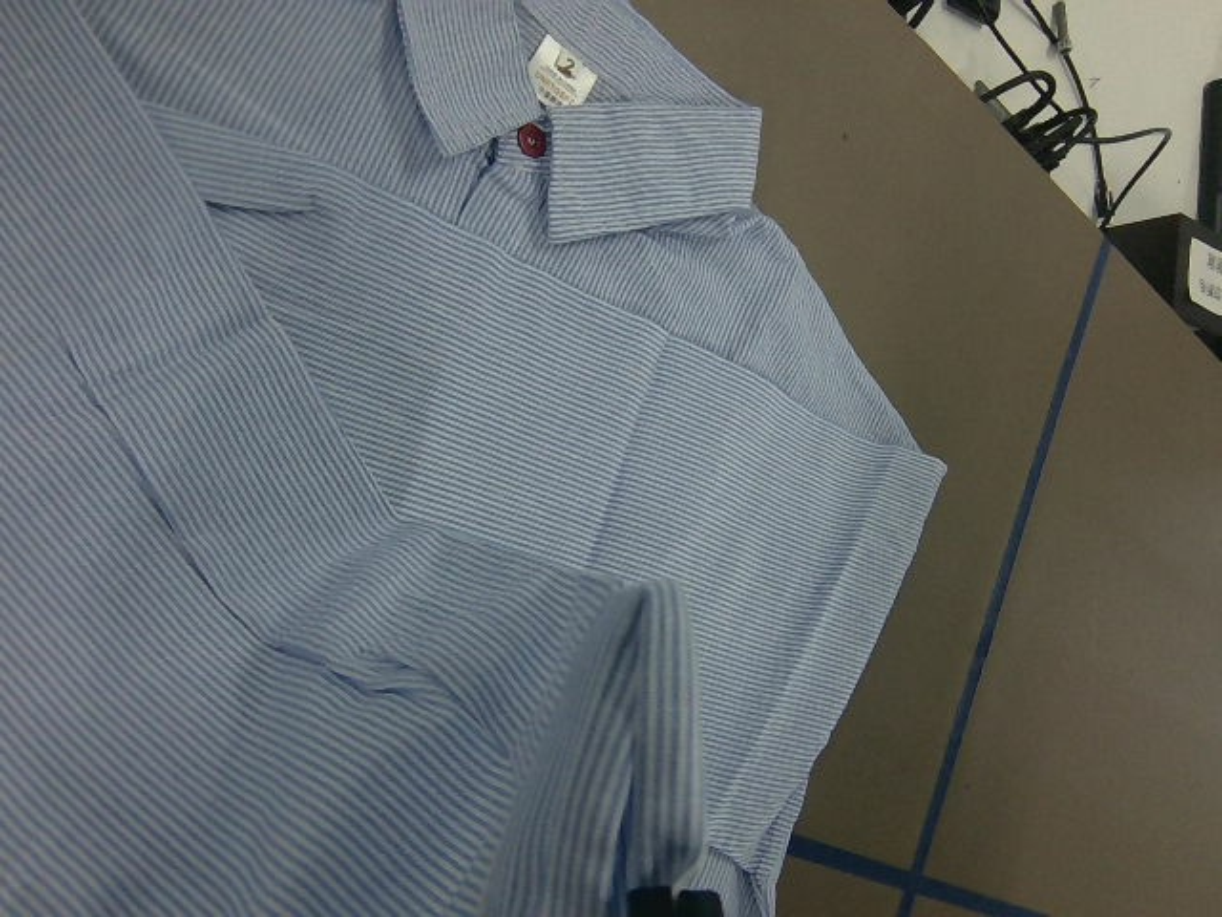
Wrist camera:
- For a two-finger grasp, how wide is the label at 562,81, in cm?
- About 2.4 centimeters.
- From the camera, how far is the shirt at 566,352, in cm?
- About 35.4 centimeters from the camera.
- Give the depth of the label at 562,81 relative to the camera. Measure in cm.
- Approximately 35.3 centimeters.
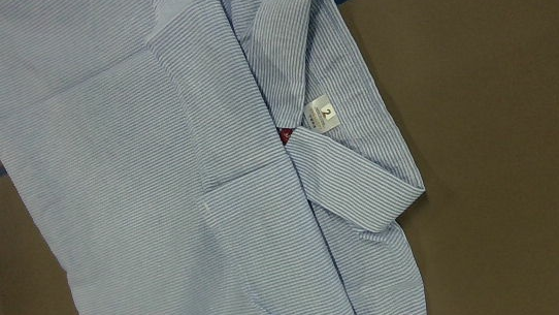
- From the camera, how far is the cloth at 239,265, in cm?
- About 37.2 centimeters from the camera.
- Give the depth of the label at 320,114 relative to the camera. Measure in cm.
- Approximately 33.6 centimeters.
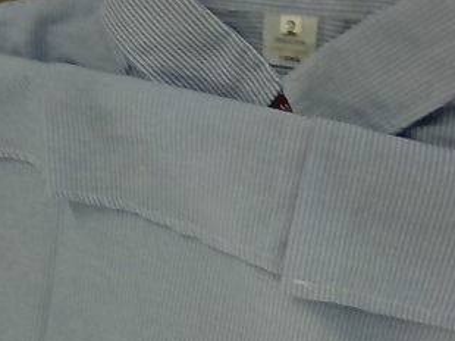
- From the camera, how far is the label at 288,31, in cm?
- About 31.4 centimeters from the camera.
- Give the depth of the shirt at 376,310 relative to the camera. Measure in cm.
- Approximately 31.2 centimeters.
